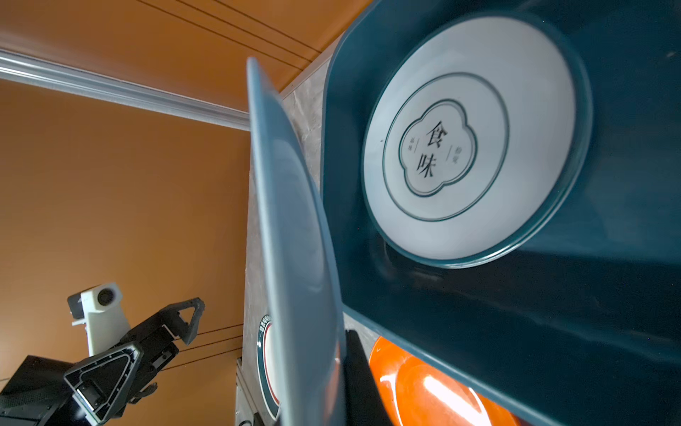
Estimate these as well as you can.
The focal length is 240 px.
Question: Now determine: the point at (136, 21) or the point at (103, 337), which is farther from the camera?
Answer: The point at (136, 21)

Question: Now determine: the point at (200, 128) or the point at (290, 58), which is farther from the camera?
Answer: The point at (200, 128)

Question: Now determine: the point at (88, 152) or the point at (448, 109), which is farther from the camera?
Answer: The point at (88, 152)

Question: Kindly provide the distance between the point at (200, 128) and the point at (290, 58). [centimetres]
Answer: Approx. 38.8 cm

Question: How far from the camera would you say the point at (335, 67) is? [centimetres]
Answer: Approx. 24.3 cm

